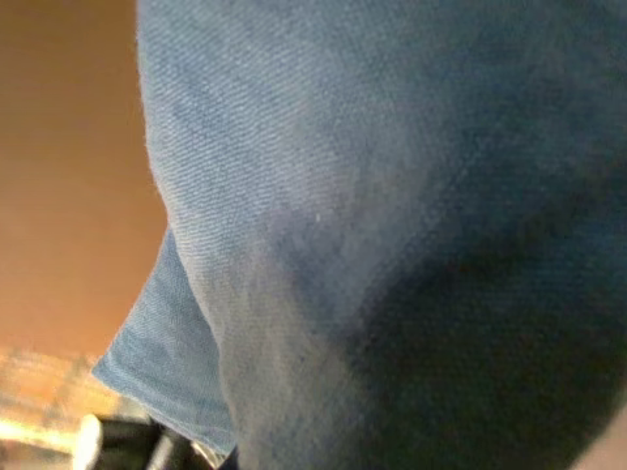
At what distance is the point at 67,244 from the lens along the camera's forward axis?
35.68 inches

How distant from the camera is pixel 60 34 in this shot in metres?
0.76

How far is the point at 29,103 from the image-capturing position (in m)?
0.79

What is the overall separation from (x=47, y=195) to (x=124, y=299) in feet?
0.96

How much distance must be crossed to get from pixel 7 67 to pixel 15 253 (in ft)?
1.20

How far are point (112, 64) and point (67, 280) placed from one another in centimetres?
47.5

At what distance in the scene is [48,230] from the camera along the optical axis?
2.885ft

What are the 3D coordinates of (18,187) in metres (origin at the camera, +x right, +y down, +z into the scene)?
(-0.584, -0.095, 0.828)

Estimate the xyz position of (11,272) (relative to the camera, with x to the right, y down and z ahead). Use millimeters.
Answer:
(-636, 78, 878)

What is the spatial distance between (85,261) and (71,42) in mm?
451

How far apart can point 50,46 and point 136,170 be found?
278 millimetres

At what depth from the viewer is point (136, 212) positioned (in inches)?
37.76

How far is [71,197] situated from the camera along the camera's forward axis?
34.68 inches

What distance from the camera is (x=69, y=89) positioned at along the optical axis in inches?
32.04

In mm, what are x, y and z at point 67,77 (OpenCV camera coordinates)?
(-474, -303, 803)

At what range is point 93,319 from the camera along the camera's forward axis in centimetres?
99.0

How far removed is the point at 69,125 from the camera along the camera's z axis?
0.84 metres

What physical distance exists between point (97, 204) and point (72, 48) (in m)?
0.31
